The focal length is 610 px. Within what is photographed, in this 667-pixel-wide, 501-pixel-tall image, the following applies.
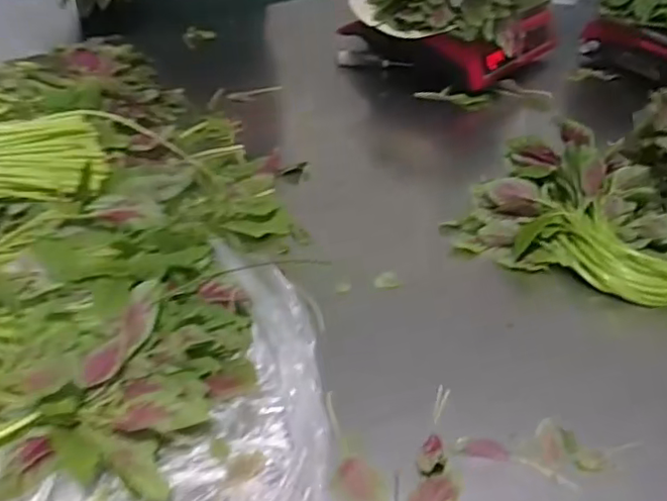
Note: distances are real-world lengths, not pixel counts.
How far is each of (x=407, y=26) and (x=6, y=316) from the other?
0.733 metres

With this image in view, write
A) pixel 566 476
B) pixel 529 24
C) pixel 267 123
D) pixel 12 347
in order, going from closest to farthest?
pixel 566 476 → pixel 12 347 → pixel 529 24 → pixel 267 123

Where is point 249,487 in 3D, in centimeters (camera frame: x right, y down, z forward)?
(-7.0, 20.4, 51.3)

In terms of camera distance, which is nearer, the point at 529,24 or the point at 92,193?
the point at 92,193

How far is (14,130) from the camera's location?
31.50 inches

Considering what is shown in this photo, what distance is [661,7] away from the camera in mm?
1049

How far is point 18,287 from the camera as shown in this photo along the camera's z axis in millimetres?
626

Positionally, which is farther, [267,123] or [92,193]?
[267,123]

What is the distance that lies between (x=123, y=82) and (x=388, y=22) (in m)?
0.423

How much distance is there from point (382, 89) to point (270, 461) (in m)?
0.817

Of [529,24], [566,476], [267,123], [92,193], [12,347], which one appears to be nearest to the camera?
[566,476]

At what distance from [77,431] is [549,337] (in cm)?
57.4

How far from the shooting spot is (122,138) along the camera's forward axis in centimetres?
85.2

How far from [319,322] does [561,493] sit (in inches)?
11.82

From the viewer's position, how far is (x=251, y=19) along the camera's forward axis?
1462 millimetres

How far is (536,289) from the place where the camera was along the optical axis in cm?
79.5

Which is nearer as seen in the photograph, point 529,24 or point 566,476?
point 566,476

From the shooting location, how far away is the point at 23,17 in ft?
5.874

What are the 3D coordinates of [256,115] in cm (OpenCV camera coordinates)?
(-15.4, -27.7, 135.3)

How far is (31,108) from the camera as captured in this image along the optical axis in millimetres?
856

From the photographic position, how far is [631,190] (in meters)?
0.731

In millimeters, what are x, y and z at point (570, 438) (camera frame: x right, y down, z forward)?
(216, 171, 520)

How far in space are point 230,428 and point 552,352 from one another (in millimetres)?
454
